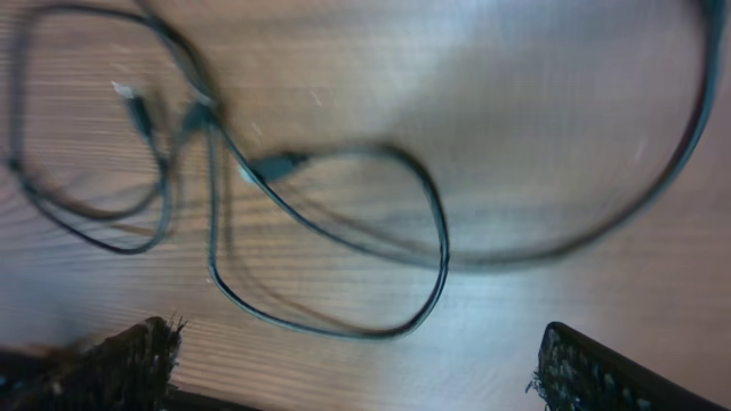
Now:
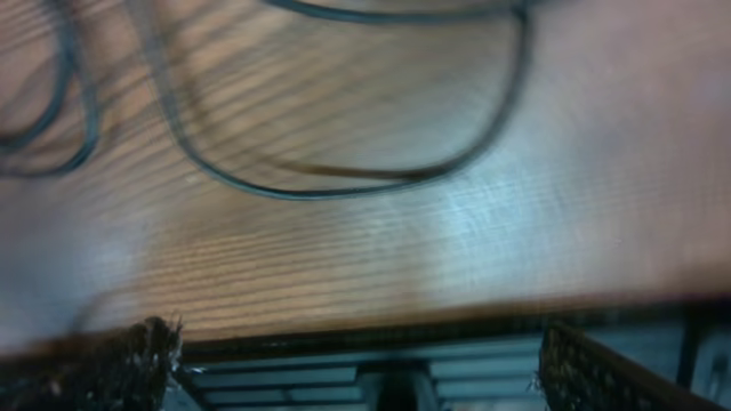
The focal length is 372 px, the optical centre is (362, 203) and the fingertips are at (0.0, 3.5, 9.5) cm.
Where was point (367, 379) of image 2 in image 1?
out of view
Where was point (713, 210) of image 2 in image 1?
out of view
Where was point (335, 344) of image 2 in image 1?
out of view
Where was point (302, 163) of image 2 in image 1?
[286, 298]
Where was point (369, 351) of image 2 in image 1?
out of view
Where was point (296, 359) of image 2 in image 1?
out of view
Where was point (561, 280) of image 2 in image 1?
out of view
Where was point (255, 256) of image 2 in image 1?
[233, 342]
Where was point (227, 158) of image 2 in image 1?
[237, 277]
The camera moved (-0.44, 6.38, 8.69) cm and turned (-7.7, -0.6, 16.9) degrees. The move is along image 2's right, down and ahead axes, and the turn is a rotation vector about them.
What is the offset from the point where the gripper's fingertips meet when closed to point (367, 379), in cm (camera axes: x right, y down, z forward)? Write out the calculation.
In image 1: out of view, so can't triangulate
Depth ≈ 24.5 cm
Right of the camera = (x - centre x) × depth / focal length = (367 - 362) × 24.5 / 372 = 0.3 cm
Down from the camera = (y - centre y) × depth / focal length = (379 - 203) × 24.5 / 372 = 11.6 cm
Offset = (right, down, depth) - fingertips = (0.3, 11.6, 24.5) - (0.0, 3.5, 9.5) = (0.3, 8.1, 15.0) cm
Between the fingers? no
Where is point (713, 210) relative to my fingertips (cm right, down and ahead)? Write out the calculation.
In image 1: out of view, so can't triangulate
Depth ≈ 16.6 cm
Right of the camera ≈ 15.9 cm
Down from the camera ≈ 0.3 cm
Offset = (right, down, depth) - fingertips = (15.9, 0.3, 16.6) - (0.0, 3.5, 9.5) = (15.9, -3.2, 7.1) cm
Between the fingers? no
